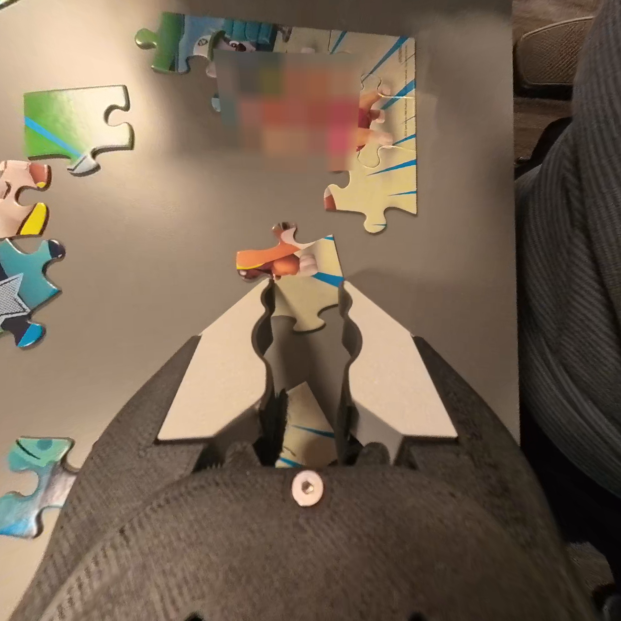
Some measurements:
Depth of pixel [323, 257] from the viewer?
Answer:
About 15.8 centimetres
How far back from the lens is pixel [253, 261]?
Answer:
About 15.5 centimetres
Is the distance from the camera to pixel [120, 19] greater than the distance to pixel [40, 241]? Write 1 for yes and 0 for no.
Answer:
1
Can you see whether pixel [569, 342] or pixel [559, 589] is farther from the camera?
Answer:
Pixel [569, 342]
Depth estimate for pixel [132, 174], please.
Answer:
About 15.8 centimetres
